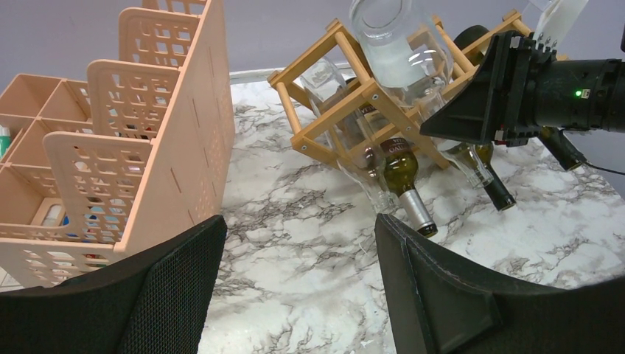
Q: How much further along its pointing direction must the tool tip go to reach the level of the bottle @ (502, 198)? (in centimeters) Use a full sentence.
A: The remaining forward travel before the fingers are even with the bottle @ (502, 198) is 20.7 centimeters.
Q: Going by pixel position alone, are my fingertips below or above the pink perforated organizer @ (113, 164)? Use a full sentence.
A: The fingertips appear below the pink perforated organizer @ (113, 164) in the shot.
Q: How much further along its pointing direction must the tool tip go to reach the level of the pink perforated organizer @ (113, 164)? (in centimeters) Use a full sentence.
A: The remaining forward travel before the fingers are even with the pink perforated organizer @ (113, 164) is 9.3 centimeters.
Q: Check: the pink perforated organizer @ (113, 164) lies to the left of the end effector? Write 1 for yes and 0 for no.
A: 1
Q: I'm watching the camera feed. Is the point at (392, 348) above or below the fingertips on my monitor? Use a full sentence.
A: The point at (392, 348) appears below the fingertips in the image.
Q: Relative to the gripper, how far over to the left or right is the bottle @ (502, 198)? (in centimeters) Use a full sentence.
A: The off-center distance of the bottle @ (502, 198) from the gripper centerline is 29.4 centimeters to the right.
